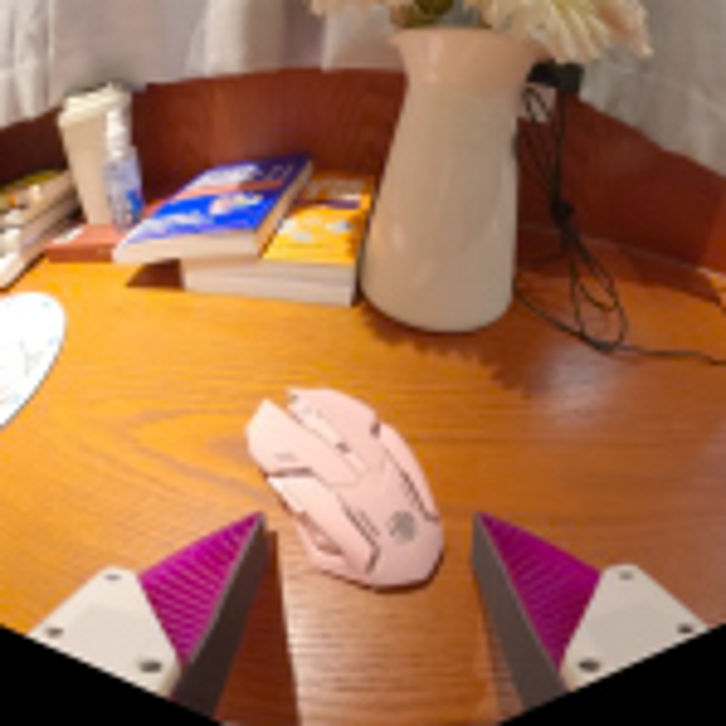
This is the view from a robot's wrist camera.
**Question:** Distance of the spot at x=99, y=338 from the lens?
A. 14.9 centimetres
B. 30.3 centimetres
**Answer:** B. 30.3 centimetres

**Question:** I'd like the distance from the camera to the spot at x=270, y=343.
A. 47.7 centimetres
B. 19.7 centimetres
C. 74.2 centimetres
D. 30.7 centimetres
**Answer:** D. 30.7 centimetres

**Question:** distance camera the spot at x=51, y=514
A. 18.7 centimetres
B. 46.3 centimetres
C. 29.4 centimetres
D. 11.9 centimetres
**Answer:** A. 18.7 centimetres

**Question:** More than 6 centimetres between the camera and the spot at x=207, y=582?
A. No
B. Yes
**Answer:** B. Yes

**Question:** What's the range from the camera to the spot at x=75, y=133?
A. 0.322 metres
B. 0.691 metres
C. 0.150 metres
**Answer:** A. 0.322 metres

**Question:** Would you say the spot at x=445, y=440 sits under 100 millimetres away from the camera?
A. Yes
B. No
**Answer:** B. No

